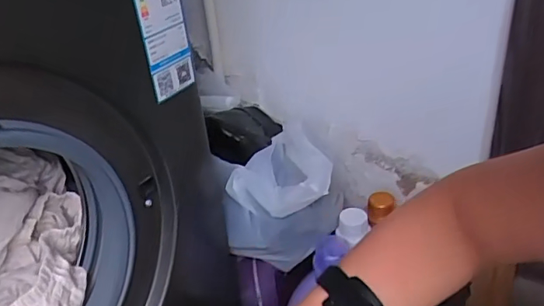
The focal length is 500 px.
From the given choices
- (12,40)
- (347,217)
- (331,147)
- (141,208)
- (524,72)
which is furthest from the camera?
(331,147)

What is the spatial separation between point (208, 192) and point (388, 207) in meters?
0.307

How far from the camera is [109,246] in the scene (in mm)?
576

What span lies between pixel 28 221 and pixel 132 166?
16.8 cm

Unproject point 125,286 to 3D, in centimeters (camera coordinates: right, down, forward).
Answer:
(-17.6, 16.1, 60.0)

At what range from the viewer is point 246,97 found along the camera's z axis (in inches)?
39.44

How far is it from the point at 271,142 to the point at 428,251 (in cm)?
38.1

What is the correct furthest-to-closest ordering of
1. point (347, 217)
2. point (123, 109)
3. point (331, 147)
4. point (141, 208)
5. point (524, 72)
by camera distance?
point (331, 147) → point (347, 217) → point (524, 72) → point (141, 208) → point (123, 109)

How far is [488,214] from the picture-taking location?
1.275 ft

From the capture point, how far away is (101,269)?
580 millimetres

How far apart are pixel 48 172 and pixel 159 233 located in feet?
0.614

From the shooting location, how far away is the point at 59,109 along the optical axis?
1.551ft

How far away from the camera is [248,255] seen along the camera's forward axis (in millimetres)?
754

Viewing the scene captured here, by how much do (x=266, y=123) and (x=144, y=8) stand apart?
35.1 cm

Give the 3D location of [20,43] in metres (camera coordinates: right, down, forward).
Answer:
(-0.212, -0.093, 0.419)

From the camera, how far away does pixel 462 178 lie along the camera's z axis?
40.9cm

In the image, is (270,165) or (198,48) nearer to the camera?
(270,165)

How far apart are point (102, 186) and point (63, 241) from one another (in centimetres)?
13.9

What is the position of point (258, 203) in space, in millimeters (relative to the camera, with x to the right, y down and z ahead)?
(-19, 71, 705)

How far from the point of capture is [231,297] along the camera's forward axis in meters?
0.838

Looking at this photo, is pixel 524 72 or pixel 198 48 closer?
pixel 524 72

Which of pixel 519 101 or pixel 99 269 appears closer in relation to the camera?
pixel 99 269

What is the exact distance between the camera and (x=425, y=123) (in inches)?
32.18
